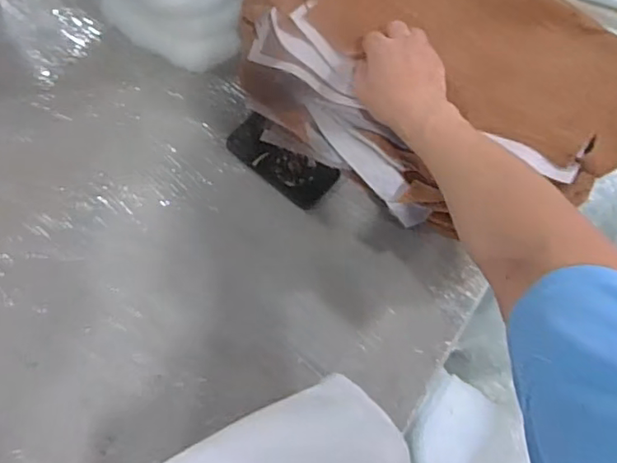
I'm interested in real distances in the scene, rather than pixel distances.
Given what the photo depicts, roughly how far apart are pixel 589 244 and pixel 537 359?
0.351 ft

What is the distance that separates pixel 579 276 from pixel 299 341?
41.6 centimetres

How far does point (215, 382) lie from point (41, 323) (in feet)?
0.80

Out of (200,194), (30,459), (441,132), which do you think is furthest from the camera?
(200,194)

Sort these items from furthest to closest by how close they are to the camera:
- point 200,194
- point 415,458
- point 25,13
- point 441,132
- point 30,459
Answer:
point 415,458, point 25,13, point 200,194, point 30,459, point 441,132

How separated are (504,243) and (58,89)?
2.349 feet

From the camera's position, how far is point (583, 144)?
1.949 feet

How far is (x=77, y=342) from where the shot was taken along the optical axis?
28.50 inches

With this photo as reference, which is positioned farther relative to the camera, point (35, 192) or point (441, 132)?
point (35, 192)

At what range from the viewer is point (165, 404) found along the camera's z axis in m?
0.70

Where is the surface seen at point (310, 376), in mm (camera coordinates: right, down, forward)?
(0, 173, 724)

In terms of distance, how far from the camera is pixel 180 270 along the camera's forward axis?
0.74m

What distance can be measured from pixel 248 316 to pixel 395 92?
13.14 inches

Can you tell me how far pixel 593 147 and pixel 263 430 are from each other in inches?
17.53

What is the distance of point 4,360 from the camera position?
722 millimetres

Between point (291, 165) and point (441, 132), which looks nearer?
point (441, 132)

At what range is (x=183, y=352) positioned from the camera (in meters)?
0.71

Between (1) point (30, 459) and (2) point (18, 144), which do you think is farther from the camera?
(2) point (18, 144)

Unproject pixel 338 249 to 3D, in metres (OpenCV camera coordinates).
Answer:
(0.038, 0.021, 0.774)

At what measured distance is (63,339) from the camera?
28.76 inches

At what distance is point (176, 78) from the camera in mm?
851

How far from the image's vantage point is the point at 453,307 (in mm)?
770

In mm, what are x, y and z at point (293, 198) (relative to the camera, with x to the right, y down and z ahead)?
(-22, -48, 796)
